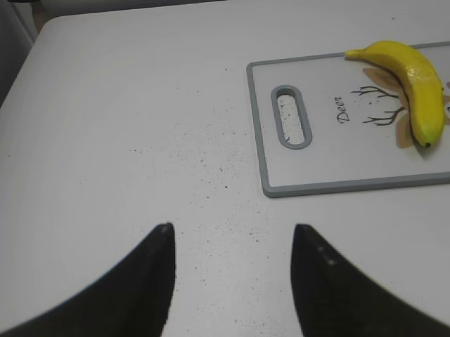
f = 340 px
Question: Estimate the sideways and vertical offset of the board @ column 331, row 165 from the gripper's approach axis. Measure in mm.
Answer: right 112 millimeters; down 69 millimeters

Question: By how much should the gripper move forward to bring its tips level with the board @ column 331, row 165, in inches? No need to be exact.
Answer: about 10 inches

